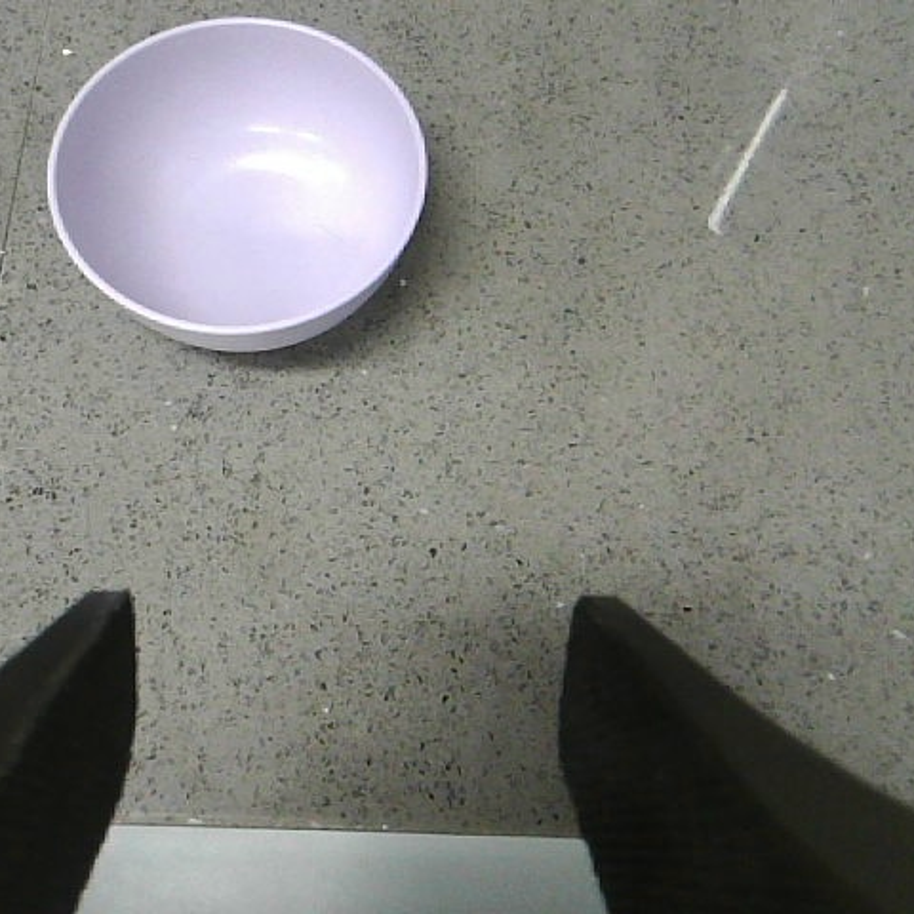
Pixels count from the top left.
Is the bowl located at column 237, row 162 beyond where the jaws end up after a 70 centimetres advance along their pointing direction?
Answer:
Nope.
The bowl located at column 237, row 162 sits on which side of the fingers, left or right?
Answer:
Left.
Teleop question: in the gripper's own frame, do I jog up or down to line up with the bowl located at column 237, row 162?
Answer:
Up.
